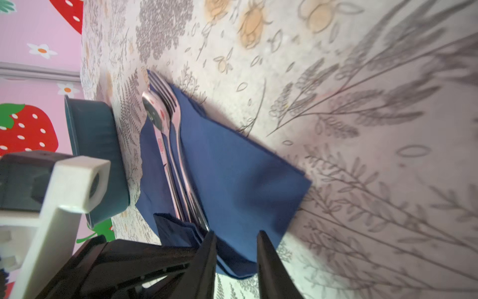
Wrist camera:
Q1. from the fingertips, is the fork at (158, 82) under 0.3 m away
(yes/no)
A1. Yes.

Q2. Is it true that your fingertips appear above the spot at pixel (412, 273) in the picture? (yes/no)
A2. Yes.

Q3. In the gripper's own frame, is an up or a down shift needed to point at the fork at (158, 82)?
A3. Up.

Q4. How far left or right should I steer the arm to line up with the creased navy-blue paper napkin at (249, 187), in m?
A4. Right by 0.010 m.

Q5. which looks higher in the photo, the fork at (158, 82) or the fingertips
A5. The fork at (158, 82).

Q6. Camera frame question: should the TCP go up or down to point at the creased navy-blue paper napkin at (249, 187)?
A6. Up.

